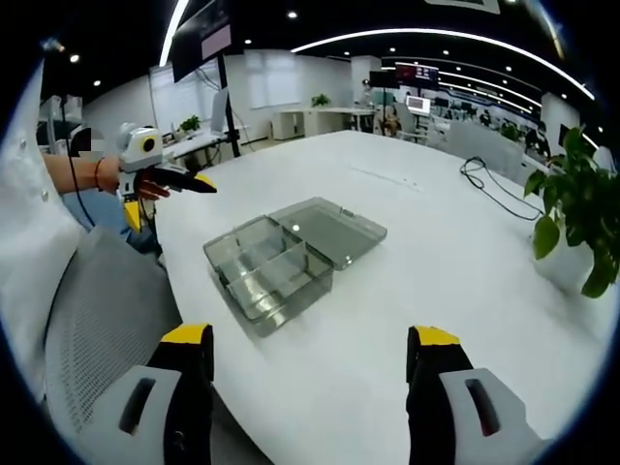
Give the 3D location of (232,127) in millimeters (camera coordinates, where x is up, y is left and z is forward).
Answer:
(570, 406, 899)

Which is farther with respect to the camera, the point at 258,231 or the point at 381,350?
the point at 258,231

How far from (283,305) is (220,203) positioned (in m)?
0.38

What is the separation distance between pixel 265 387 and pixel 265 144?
15.628 feet

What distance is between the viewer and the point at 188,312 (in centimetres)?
23.4

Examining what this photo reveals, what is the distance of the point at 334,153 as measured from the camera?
0.75m

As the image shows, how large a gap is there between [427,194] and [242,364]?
520 mm

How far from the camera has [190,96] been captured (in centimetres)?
333.8

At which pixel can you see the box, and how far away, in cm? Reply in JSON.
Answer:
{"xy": [269, 264], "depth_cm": 23.3}

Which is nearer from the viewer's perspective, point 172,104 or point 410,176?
point 410,176

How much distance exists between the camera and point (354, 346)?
0.637 ft

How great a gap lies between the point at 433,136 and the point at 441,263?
227.2 cm

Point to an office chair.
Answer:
(108, 310)

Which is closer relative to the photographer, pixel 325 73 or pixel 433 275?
pixel 433 275

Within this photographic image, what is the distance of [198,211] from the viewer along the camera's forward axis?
462 mm

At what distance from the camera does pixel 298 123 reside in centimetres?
443.4

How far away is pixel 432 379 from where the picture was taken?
0.08m

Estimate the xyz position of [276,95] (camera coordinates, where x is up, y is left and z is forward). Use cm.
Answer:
(363.3, 86.8, 429.3)

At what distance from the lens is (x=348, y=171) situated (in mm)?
581
